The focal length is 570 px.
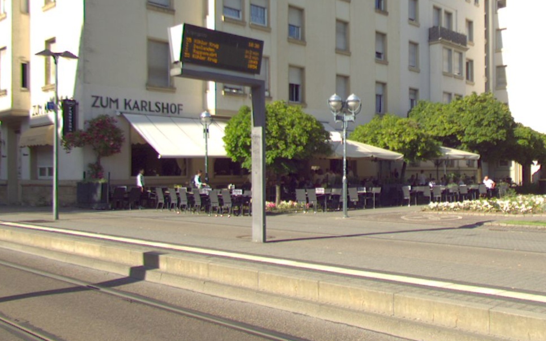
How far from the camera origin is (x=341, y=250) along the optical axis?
356 inches

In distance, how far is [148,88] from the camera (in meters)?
25.8

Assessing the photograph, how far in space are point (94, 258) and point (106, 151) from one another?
14.4m

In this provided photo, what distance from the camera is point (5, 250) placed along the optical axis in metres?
12.2

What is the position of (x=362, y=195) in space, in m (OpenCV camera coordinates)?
(3.67, 0.98, 22.71)

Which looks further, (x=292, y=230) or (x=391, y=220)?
(x=391, y=220)

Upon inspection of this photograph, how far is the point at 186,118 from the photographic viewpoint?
88.7 ft

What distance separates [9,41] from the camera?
27.6m

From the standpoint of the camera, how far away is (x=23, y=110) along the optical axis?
27819 mm

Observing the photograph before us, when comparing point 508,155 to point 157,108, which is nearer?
point 157,108

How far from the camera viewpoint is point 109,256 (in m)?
9.48

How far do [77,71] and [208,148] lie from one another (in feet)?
19.7

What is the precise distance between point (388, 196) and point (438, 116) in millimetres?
10280

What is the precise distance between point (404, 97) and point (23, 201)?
24295mm

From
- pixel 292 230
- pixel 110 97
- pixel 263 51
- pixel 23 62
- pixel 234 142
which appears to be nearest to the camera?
pixel 263 51

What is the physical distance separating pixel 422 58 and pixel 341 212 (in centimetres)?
2258

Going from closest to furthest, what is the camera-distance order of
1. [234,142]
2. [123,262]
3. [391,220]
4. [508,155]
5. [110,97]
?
[123,262] → [391,220] → [234,142] → [110,97] → [508,155]

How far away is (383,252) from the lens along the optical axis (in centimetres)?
877

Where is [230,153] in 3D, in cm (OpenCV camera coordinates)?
(-158, -65, 2248)

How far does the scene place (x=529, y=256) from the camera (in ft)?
26.1

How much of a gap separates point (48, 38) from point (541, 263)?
24.3 m

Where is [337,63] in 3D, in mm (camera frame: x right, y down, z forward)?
(3985, -6372, 34213)

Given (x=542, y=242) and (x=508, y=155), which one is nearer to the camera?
(x=542, y=242)
